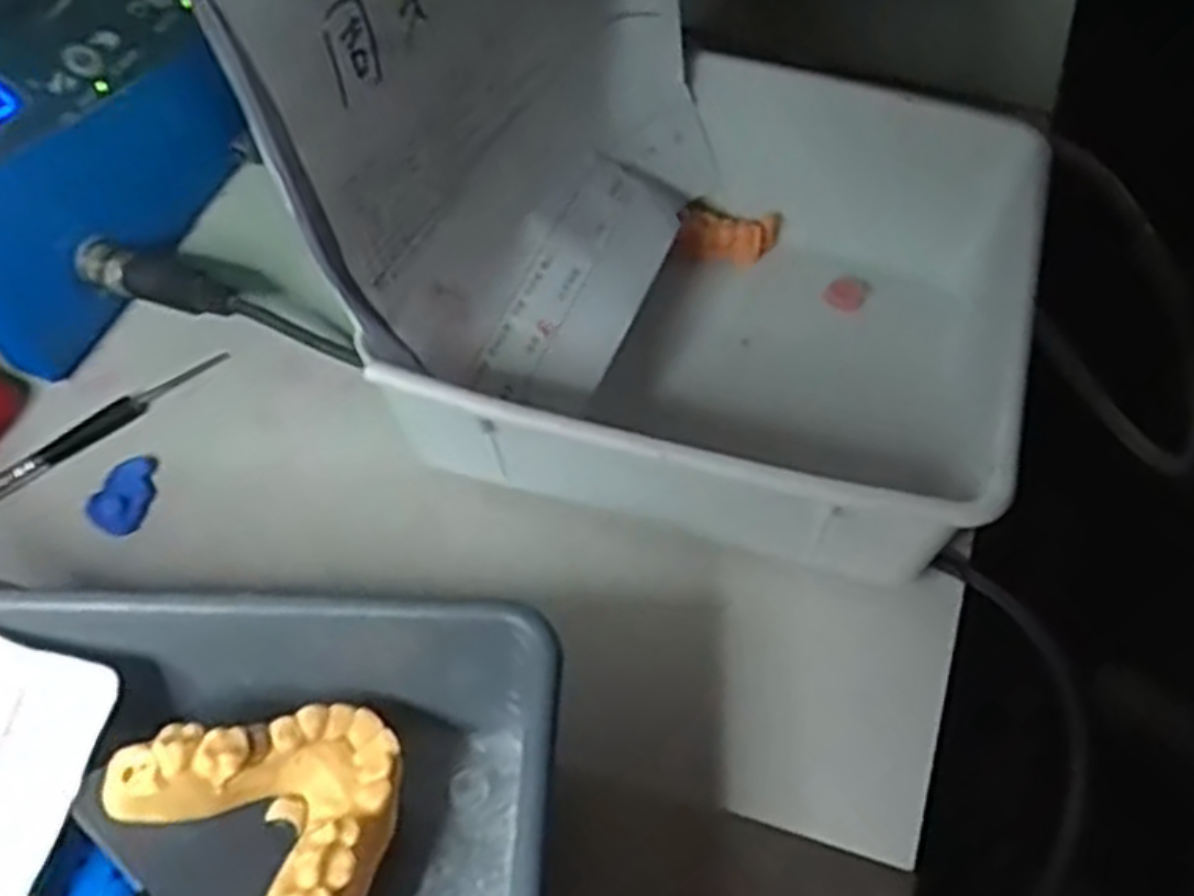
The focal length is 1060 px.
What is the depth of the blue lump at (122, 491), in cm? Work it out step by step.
Opposite edges: (156, 457), (101, 531)
Physical size ≈ 2.8 cm
Size in the image = √((156 − 101)² + (531 − 457)²) = 92 px
Distance = focal length × physical size / size in the image = 1060 × 2.8 / 92 = 32.3 cm
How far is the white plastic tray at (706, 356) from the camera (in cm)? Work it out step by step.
Opposite edges: (371, 351), (1009, 507)
Physical size ≈ 20.8 cm
Size in the image = √((1009 − 371)² + (507 − 351)²) = 657 px
Distance = focal length × physical size / size in the image = 1060 × 20.8 / 657 = 33.6 cm
